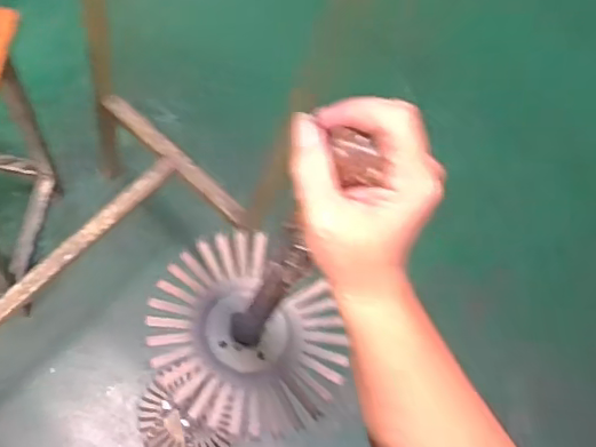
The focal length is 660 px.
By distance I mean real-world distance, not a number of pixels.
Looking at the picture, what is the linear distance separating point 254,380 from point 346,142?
1.224ft

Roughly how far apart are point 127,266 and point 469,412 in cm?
104.5

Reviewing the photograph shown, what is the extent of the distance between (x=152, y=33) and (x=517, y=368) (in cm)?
123.3

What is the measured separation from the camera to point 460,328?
1.780 meters

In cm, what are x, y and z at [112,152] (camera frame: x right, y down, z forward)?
(-38.8, -15.1, 135.1)

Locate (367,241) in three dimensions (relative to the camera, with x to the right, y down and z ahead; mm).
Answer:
(34, 10, 361)

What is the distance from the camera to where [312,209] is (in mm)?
356

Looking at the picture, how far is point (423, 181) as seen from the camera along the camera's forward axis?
35.1 centimetres

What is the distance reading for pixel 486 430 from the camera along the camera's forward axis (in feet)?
1.415

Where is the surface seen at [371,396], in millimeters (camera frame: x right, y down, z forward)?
(42, 105, 416)

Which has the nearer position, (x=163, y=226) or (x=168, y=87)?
(x=163, y=226)

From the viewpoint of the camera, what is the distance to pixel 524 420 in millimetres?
1840

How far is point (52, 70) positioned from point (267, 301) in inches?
61.04

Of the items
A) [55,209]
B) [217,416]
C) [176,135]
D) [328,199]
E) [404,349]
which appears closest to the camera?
[328,199]

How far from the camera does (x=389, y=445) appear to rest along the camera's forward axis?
0.418 metres

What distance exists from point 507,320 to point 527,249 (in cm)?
17.9

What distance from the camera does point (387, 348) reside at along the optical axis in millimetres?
400

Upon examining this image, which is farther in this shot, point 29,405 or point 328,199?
point 29,405

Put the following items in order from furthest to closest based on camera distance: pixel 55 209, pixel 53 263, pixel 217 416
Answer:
1. pixel 55 209
2. pixel 53 263
3. pixel 217 416

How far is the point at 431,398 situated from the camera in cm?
40.7

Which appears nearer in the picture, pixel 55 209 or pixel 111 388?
pixel 111 388

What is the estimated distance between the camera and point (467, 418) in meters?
0.419

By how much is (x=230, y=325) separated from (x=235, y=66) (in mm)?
1066
